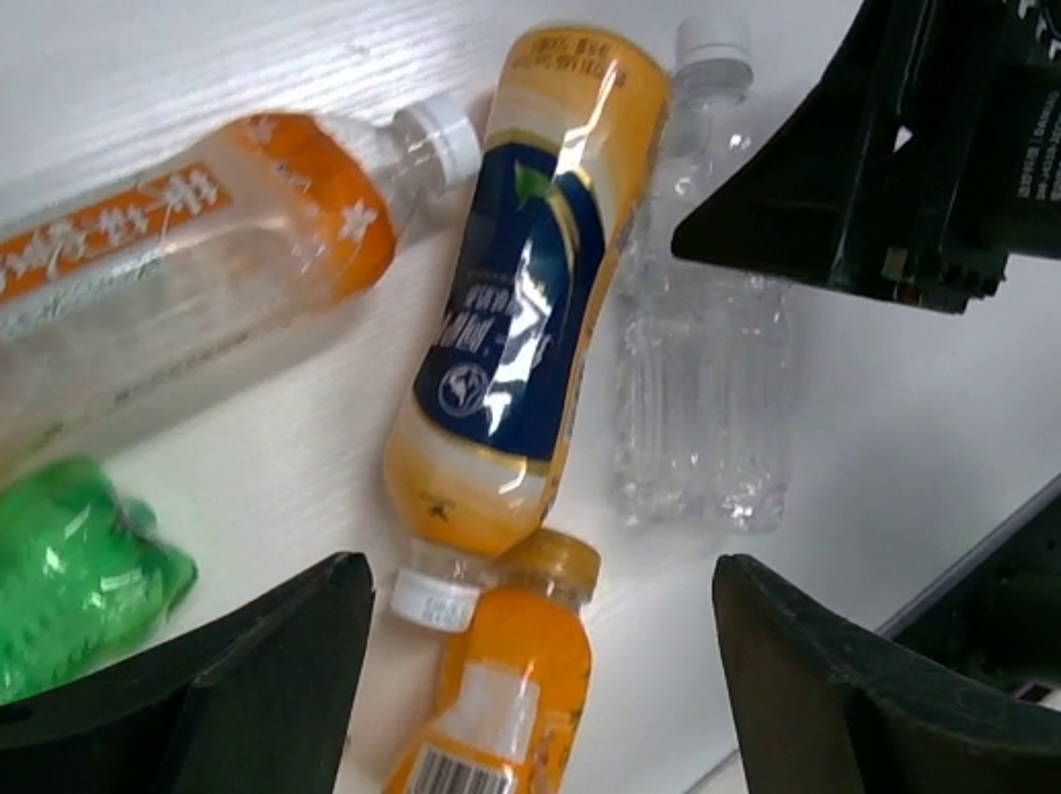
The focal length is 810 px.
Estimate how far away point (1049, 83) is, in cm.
22.3
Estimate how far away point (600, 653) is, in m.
0.356
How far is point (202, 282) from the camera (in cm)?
22.7
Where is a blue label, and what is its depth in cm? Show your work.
Position in the image: (497, 368)
Edges: (477, 442), (560, 173)
Size in the image = √((560 - 477)² + (442 - 173)²) = 282 px
Physical size ≈ 9.5 cm
Distance = focal length × physical size / size in the image = 810 × 9.5 / 282 = 27.3 cm
